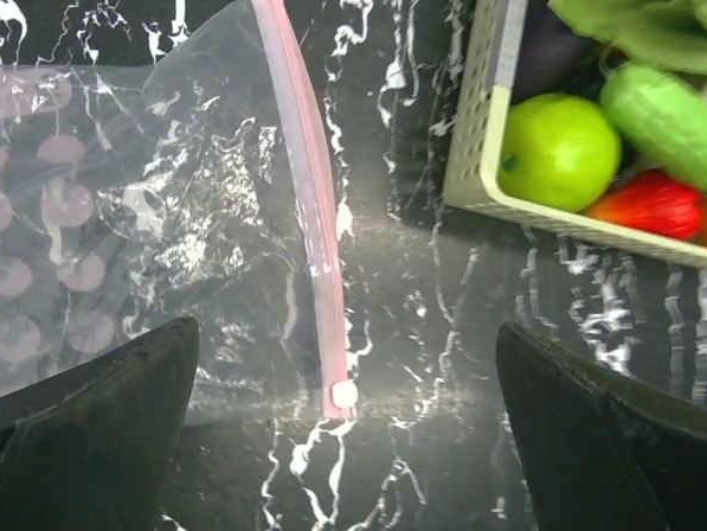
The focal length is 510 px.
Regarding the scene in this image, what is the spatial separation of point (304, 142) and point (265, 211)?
0.269 ft

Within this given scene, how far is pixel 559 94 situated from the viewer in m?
0.316

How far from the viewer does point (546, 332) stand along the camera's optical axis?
0.391m

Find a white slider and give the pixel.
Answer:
(342,392)

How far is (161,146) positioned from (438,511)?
1.035 feet

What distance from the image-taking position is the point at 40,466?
0.075 metres

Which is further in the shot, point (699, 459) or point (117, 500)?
point (117, 500)

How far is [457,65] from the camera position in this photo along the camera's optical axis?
370 mm

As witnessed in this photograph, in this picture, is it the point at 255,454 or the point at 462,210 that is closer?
the point at 255,454

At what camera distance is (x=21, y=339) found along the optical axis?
0.299 m

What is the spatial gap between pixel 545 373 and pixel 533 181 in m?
0.222

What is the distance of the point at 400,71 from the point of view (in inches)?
14.12

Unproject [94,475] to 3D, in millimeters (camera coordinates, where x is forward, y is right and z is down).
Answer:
(90, -46, 37)

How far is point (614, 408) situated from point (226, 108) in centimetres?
30.1

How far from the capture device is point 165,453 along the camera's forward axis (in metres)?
0.124

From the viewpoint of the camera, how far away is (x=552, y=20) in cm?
30.7

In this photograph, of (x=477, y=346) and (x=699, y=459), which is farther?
(x=477, y=346)

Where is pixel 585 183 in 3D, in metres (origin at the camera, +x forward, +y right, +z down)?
(0.311, 0.141, -0.050)
